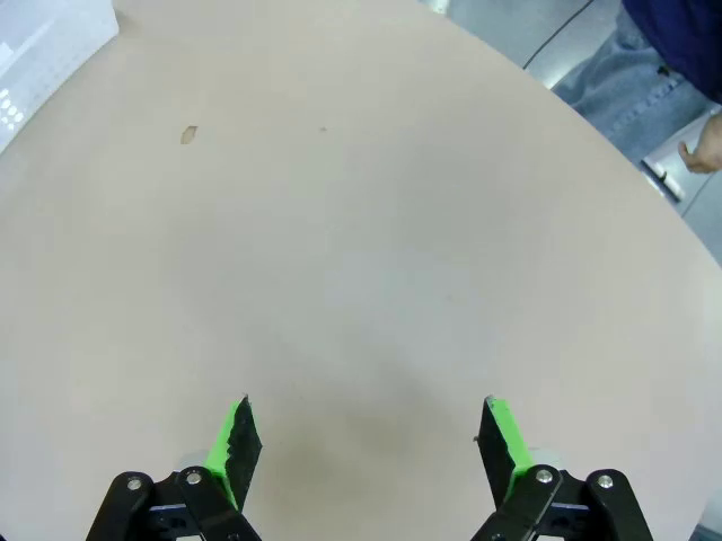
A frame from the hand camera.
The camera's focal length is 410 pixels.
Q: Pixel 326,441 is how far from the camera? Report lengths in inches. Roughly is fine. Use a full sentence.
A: From the lens, pixel 326,441 is about 9 inches away.
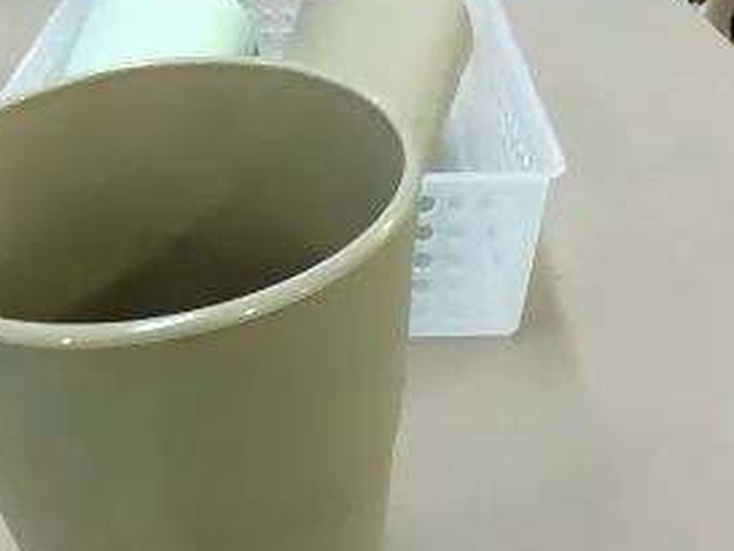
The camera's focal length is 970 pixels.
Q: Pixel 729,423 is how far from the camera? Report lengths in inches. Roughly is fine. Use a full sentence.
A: From the lens, pixel 729,423 is about 13 inches away.
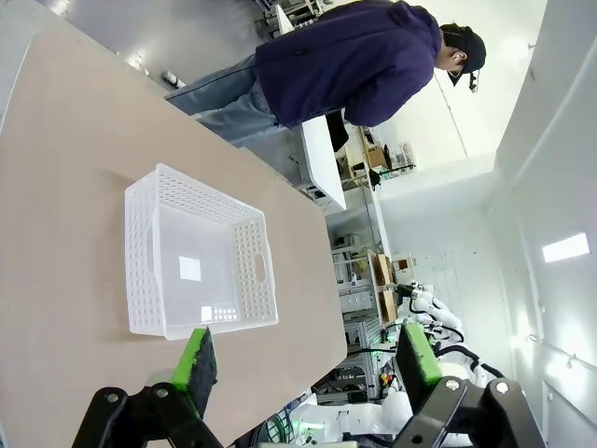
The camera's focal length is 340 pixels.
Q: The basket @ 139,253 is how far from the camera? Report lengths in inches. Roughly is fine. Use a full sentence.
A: From the lens, the basket @ 139,253 is about 15 inches away.
